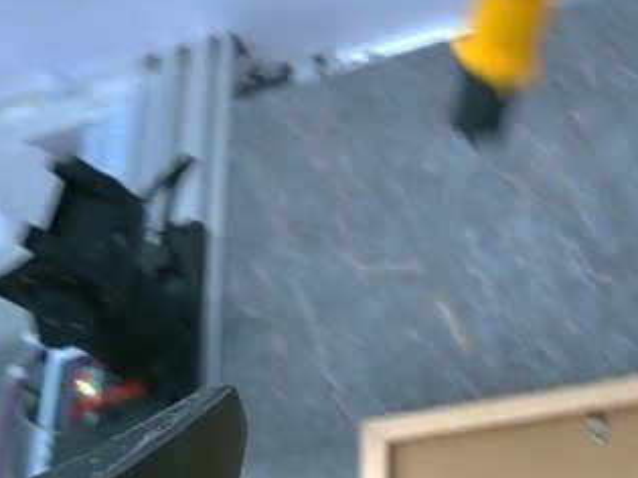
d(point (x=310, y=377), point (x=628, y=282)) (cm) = 20.8
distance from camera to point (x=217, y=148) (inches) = 28.6
